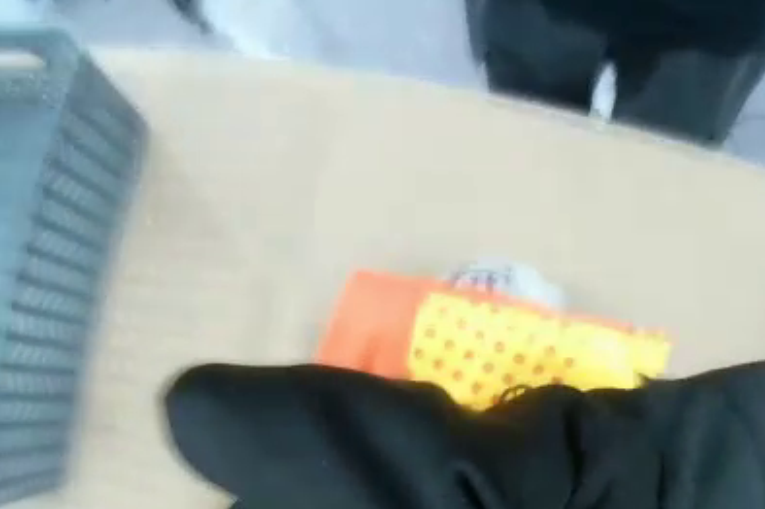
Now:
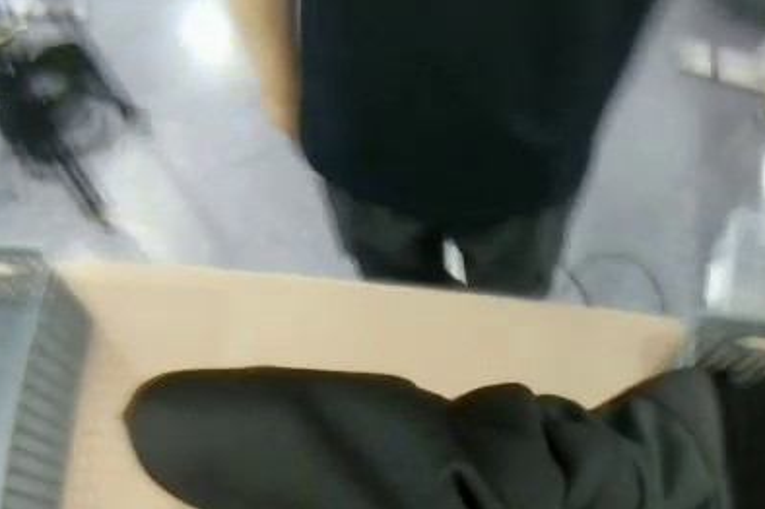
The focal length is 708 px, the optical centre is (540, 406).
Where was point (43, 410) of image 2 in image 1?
[62, 251]
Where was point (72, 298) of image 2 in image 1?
[116, 96]
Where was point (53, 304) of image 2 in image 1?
[84, 104]
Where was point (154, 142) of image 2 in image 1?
out of view
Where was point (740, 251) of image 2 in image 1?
out of view
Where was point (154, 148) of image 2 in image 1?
out of view
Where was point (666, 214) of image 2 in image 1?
out of view
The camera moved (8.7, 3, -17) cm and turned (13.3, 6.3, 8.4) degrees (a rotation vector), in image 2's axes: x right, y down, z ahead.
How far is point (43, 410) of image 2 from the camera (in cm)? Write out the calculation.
Same point in image 1: (62, 251)
Lens distortion: too large to triangulate
Estimated depth: about 50.5 cm
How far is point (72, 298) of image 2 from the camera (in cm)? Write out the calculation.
Same point in image 1: (116, 96)
Lens distortion: too large to triangulate
Estimated depth: about 54.3 cm
